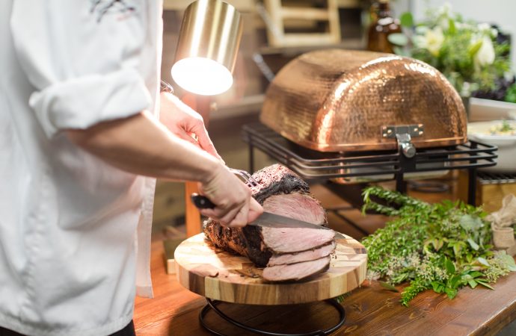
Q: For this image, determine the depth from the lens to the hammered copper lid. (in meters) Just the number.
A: 1.97
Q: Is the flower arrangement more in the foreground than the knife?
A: No
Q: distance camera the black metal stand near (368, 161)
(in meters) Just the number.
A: 1.96
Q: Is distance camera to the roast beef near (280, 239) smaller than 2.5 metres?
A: Yes
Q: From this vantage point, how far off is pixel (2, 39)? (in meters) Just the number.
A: 1.36
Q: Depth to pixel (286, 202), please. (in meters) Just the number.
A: 1.69
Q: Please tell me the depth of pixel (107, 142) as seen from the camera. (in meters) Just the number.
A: 1.30
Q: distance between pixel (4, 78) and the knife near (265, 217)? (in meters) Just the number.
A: 0.52
